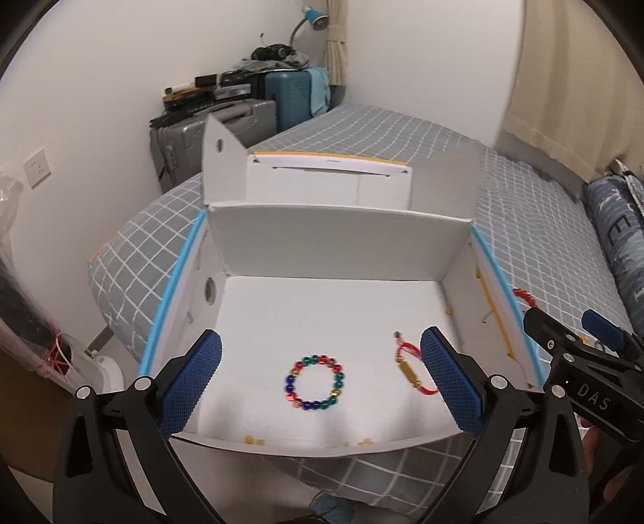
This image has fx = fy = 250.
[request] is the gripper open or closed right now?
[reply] The gripper is open, with its two blue-padded fingers spread apart.
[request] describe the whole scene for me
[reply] An open white box with blue edging sits on a bed with grey grid-patterned bedding, and inside it are a multicolored beaded bracelet and a red cord bracelet with gold-colored parts. A black gripper with blue textured pads reaches in from the bottom of the frame. Behind the bed are a grey suitcase, a blue case, a small blue lamp and beige curtains.
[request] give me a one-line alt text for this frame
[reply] Wrist-camera view of two blue-padded gripper fingers over an open white box with two bracelets in it, set on a bed with grid-patterned bedding.
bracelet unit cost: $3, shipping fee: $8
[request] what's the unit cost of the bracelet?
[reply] The bracelet's unit cost is $3.
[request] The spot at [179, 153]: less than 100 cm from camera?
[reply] Yes.
